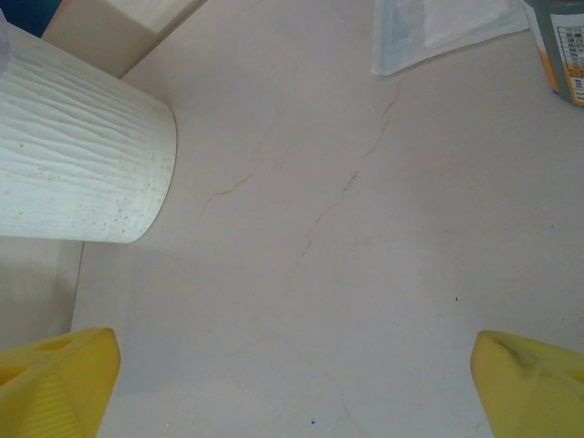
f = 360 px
Q1. Where along the depth axis is pixel (309,171), counting from the camera (metres)?
A1. About 0.302 metres

Q2. For the log: distance between pixel (208,320) and pixel (419,35) (metres)?
A2. About 0.309 metres

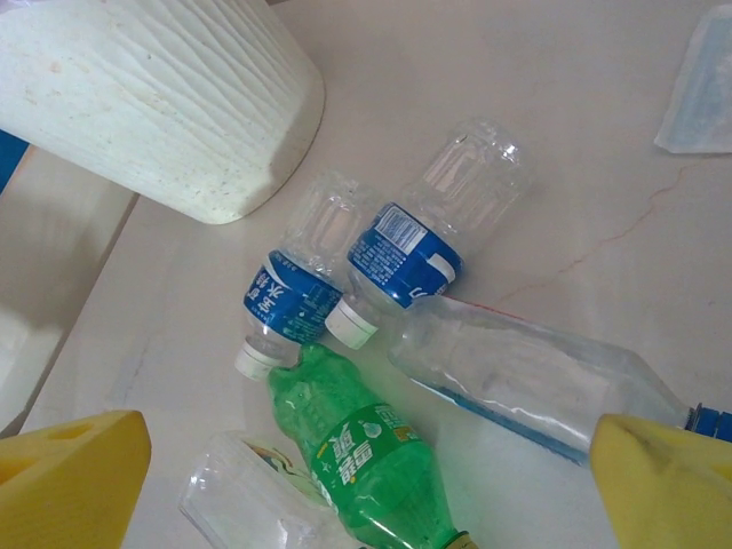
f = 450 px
Q3. Where along the depth axis is pixel (399,237), counting from the camera (metres)?
A3. About 0.262 metres

Q4. For the log: distance between pixel (595,169) and pixel (340,116) (metres)?
A4. About 0.251 metres

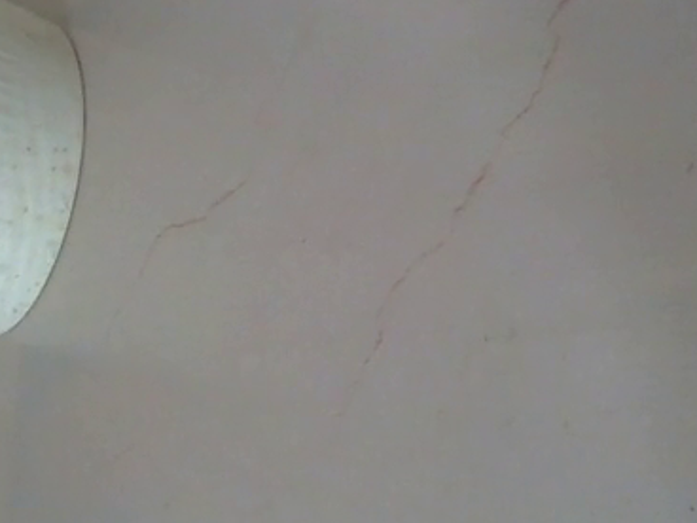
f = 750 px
Q5. Where along the depth axis is pixel (565,36), counting from the camera (metres)?
A5. About 0.226 metres

Q6. For the log: distance between pixel (660,461) and pixel (14,493) (metres)?
A6. About 0.393 metres

